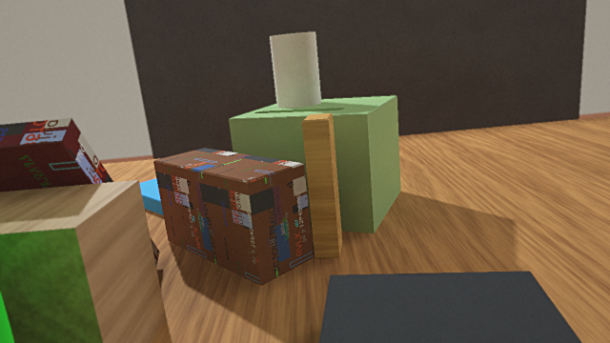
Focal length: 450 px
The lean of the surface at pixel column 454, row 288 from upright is 90 deg.
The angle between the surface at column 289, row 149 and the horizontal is 90 deg.
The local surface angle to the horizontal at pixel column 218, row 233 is 90 deg.
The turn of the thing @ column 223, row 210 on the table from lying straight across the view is 45 deg.
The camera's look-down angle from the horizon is 15 deg.
